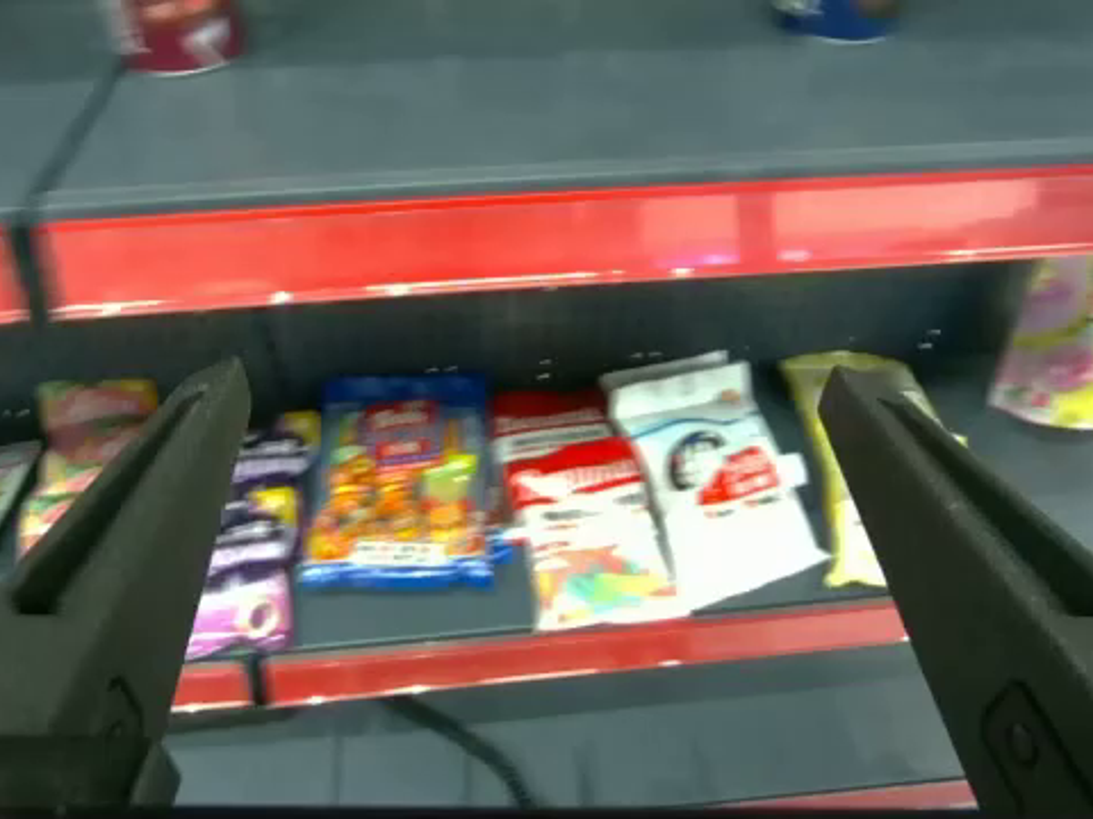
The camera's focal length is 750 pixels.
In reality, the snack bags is 15.5 centimeters wide.
